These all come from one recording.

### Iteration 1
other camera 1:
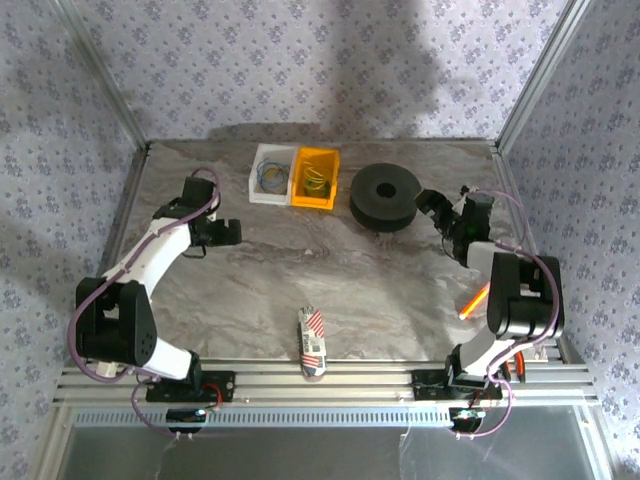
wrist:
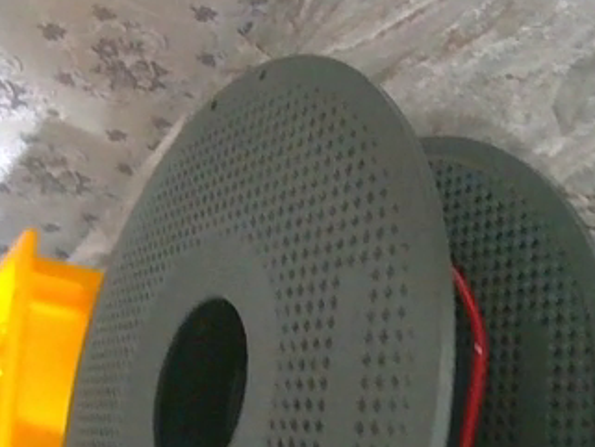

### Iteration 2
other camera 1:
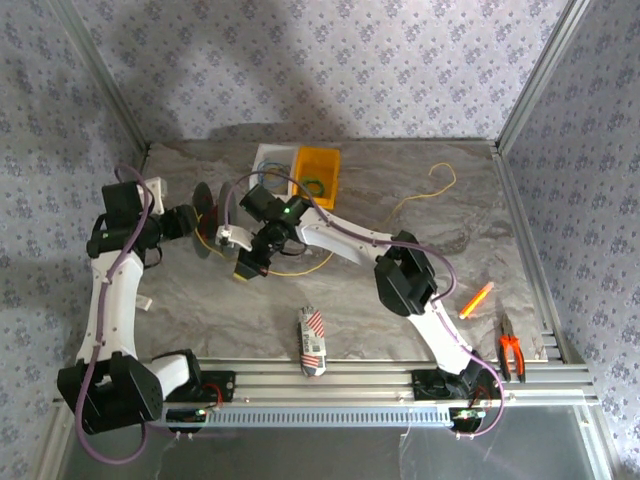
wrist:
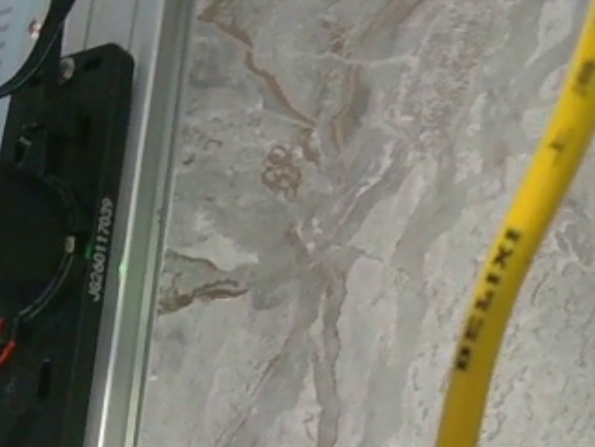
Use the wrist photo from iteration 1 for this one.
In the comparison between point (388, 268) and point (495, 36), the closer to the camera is point (388, 268).
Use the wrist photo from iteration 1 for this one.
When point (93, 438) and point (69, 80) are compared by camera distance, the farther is point (69, 80).
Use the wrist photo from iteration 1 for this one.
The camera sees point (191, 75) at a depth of 473 mm.
